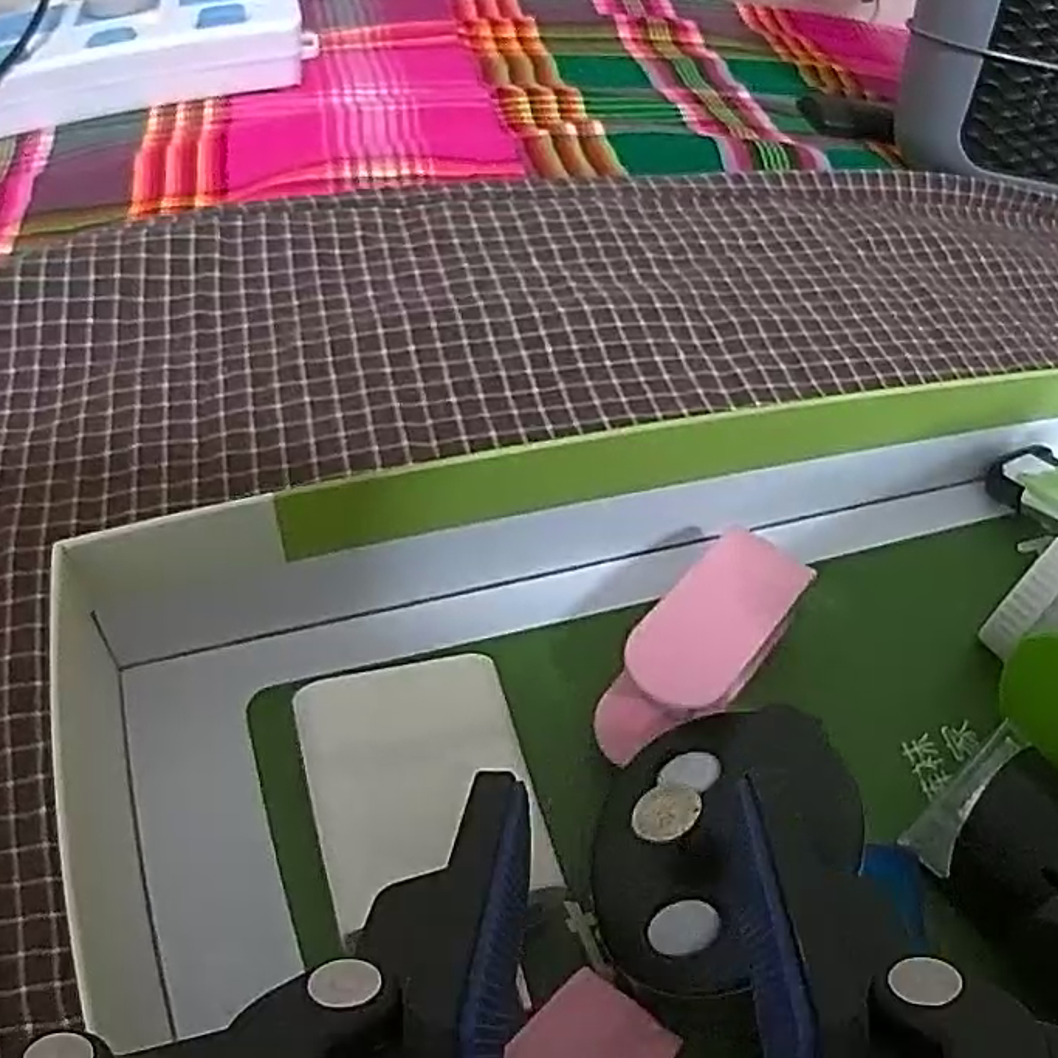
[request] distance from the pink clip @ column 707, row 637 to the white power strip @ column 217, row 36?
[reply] 277 millimeters
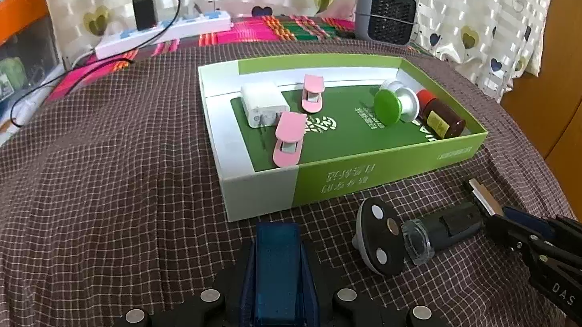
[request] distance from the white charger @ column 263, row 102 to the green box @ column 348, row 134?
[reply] 73 millimeters
